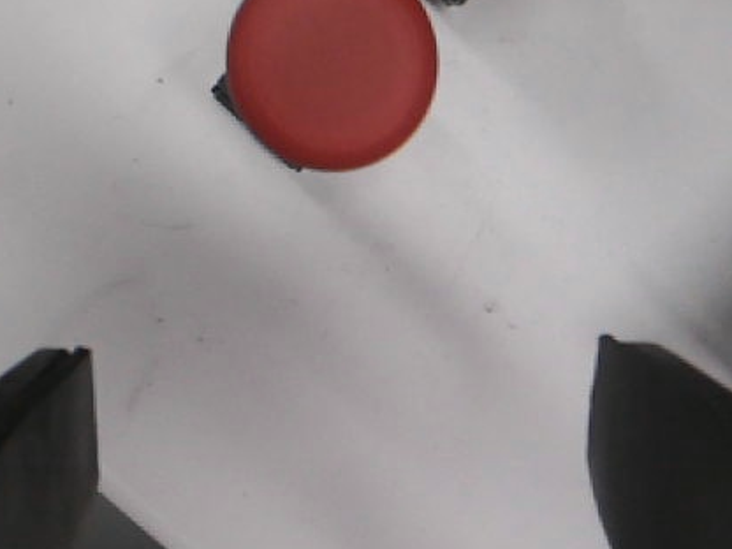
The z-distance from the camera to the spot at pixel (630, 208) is 24.2 centimeters.
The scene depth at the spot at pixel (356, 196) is 22.9 centimeters.
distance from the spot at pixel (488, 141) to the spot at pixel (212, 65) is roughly 7.6 centimeters
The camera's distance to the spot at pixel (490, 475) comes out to 24.8 centimeters.
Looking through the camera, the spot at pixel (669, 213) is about 24.4 centimeters away.
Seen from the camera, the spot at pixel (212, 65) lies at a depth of 21.7 centimeters.
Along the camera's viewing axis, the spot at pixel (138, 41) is 21.3 centimeters out.
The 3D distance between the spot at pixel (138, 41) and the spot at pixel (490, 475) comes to 15.1 centimeters.
